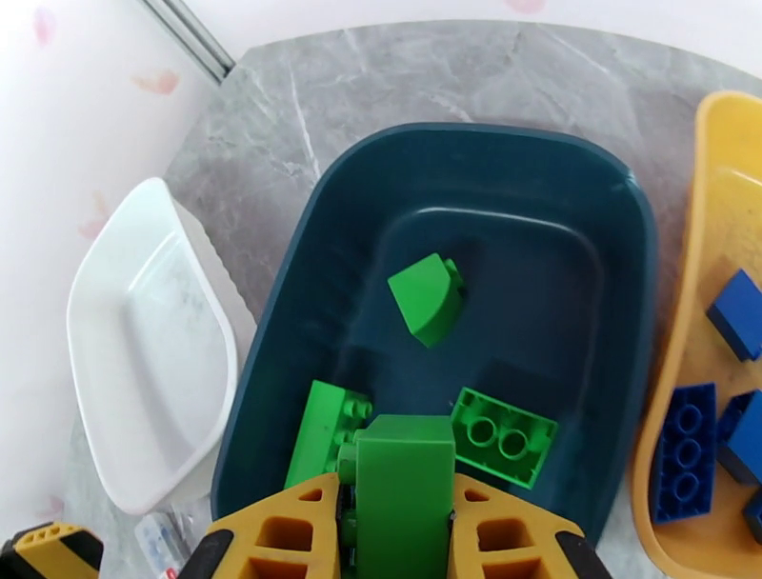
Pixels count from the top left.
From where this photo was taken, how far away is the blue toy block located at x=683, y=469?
127 mm.
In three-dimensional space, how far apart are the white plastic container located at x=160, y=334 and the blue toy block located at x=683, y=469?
369 mm.
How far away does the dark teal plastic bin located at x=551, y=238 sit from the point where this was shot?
207 mm.
